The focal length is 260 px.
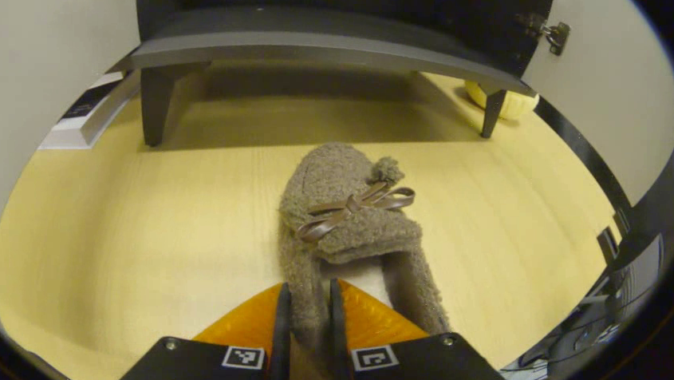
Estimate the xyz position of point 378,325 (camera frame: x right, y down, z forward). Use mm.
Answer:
(21, 70, 101)

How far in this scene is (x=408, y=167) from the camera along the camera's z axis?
0.274 meters

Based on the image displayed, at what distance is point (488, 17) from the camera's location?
26.4cm

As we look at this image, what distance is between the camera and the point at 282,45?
16.4 centimetres

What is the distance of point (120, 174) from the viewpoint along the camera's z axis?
0.641ft

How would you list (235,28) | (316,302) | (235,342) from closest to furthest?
(235,342), (316,302), (235,28)

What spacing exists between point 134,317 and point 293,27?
32.9 cm

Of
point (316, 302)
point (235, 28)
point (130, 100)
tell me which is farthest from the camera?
point (130, 100)

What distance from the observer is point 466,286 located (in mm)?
192

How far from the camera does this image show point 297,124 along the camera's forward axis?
0.289 metres

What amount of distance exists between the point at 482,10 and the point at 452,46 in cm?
12.7

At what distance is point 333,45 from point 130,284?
0.276m

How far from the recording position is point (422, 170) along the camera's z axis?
0.274 meters

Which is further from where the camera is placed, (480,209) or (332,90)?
(332,90)

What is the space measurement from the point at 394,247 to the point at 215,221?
141mm

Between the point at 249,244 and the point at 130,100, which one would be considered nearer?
the point at 249,244

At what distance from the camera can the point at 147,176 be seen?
20.2 cm

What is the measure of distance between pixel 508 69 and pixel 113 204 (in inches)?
20.79

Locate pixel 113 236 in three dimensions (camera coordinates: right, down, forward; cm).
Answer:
(-19.1, 5.4, 15.6)

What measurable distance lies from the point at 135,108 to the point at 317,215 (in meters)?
0.333

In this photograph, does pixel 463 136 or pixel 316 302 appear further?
pixel 463 136

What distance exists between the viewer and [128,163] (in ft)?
0.679

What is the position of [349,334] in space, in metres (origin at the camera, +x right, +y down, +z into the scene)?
(0.008, 0.070, 0.094)
